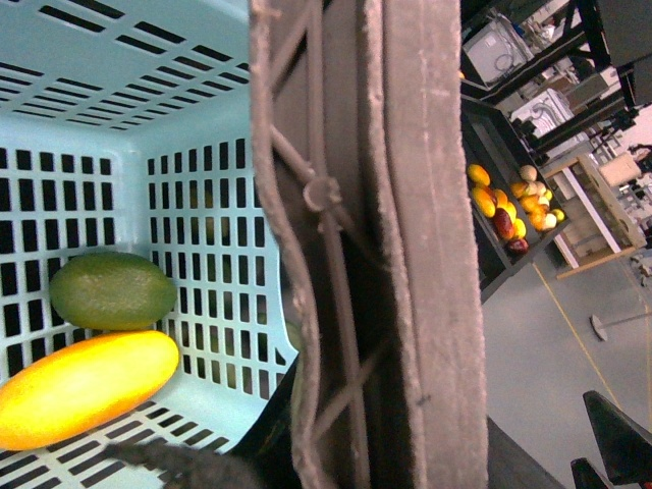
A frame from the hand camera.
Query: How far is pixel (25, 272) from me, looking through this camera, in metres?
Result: Approx. 0.274 metres.
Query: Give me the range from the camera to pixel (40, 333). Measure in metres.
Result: Approx. 0.278 metres.
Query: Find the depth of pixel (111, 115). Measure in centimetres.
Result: Approx. 27.9 centimetres.
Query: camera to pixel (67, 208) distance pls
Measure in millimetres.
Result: Approx. 296 millimetres.
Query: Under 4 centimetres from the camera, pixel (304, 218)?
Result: No.
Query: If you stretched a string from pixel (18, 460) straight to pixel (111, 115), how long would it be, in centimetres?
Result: Approx. 22.5 centimetres.
